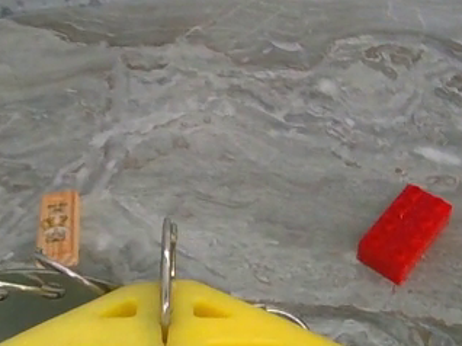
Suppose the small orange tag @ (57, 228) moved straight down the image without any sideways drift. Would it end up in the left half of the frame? yes
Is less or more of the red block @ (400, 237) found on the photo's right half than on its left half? more
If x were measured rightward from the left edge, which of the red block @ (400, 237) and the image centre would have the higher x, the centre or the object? the object
